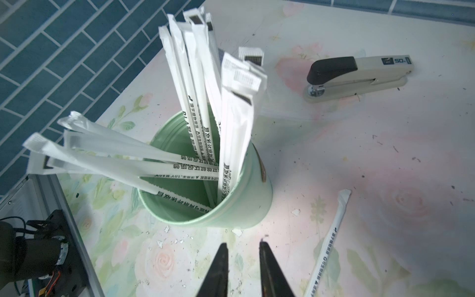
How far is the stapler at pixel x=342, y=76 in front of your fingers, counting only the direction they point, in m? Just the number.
0.222

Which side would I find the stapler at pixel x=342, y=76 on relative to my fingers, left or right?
right

